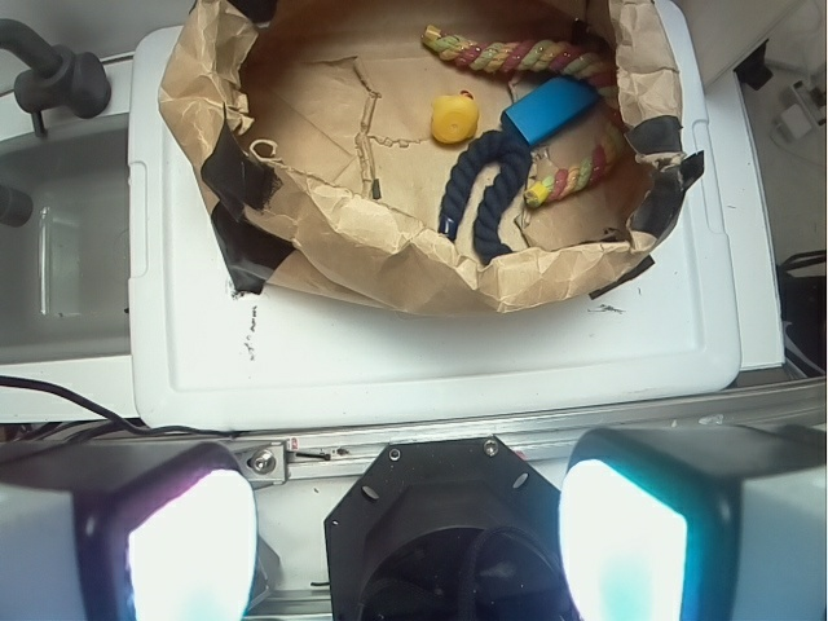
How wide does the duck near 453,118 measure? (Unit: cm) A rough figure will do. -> 3
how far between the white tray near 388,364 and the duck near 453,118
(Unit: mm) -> 163
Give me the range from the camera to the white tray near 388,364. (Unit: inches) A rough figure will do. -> 11
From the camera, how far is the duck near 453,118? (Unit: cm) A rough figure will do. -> 27
